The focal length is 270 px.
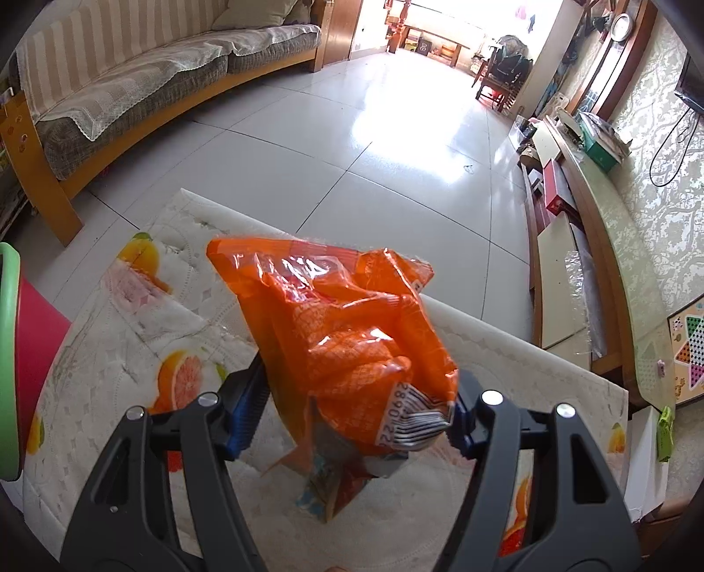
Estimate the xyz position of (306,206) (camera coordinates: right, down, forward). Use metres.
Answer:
(-0.134, -0.213, 0.804)

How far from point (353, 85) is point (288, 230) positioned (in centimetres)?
139.0

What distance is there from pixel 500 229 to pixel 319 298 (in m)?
1.08

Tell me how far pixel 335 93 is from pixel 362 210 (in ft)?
3.39

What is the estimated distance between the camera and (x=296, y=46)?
3.729ft

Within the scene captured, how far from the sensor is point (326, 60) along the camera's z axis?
1.60 metres

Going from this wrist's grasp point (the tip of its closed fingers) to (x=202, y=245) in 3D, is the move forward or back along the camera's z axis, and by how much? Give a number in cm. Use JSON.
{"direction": "forward", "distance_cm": 3.8}

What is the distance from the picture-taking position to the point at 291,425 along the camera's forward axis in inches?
3.28

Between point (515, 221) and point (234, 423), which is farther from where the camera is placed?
point (515, 221)

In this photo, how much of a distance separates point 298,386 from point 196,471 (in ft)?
0.13

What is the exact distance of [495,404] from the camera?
2.64 inches

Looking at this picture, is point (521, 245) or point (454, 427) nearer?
point (454, 427)

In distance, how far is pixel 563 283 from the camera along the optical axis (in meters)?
0.59

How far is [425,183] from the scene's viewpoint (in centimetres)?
100.0

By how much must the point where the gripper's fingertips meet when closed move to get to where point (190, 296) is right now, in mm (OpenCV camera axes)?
(-100, -23, 18)

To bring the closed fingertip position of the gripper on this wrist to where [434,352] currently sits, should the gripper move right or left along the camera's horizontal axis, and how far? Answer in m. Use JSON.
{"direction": "right", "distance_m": 0.026}

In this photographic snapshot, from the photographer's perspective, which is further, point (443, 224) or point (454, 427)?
point (443, 224)

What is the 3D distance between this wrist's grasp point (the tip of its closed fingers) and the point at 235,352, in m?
0.07

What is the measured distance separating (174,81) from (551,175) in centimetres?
149.1

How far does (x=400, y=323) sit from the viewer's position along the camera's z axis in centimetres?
8.8

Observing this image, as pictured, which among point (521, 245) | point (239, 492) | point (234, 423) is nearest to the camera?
point (234, 423)

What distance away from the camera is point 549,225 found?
2.557 ft

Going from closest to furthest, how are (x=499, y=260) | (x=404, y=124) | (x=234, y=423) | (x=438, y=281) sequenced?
(x=234, y=423), (x=438, y=281), (x=499, y=260), (x=404, y=124)

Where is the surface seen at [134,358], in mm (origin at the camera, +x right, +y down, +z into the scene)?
(-129, 49, 118)

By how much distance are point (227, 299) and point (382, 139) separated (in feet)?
3.88

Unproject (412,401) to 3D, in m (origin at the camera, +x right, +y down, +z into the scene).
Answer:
(0.018, 0.037, 0.071)

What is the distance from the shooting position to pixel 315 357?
0.07 metres
